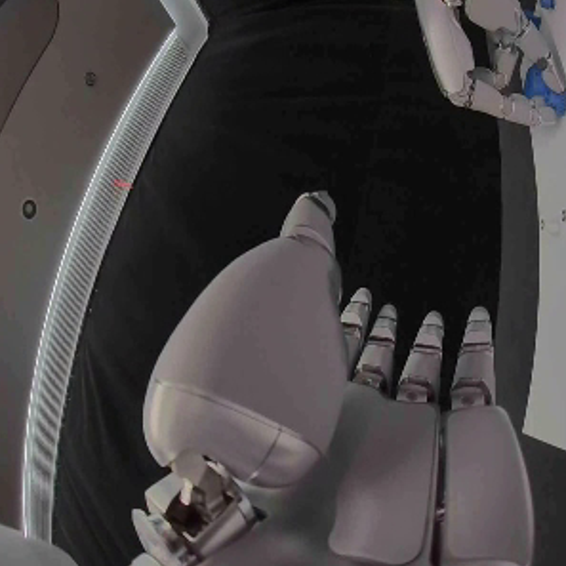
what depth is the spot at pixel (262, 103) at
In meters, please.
About 0.889 meters.
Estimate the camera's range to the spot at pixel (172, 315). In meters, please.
About 0.834 meters.
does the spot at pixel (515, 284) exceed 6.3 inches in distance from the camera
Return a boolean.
True
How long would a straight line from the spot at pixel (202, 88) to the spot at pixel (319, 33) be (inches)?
About 25.2 inches.
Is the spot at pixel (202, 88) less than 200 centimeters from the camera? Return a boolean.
True
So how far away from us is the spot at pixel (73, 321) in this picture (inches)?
About 43.3 inches.
